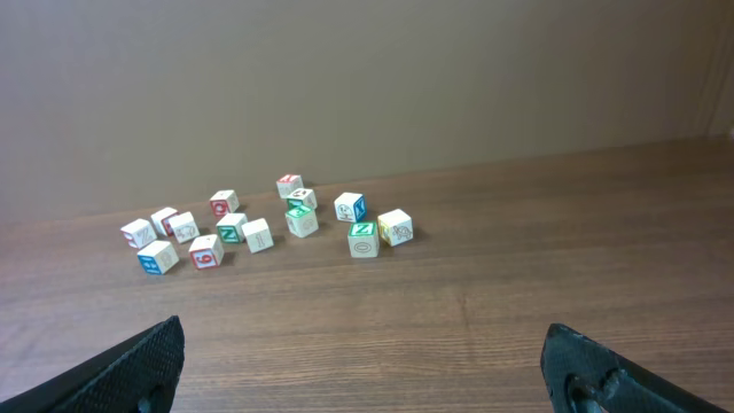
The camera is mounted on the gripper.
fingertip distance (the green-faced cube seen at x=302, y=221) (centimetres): 41
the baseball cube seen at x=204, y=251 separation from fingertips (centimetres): 41
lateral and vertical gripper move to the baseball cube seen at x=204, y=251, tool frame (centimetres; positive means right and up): [-20, -17]
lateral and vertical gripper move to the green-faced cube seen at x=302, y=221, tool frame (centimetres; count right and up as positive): [-8, -15]
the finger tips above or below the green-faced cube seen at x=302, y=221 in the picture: below
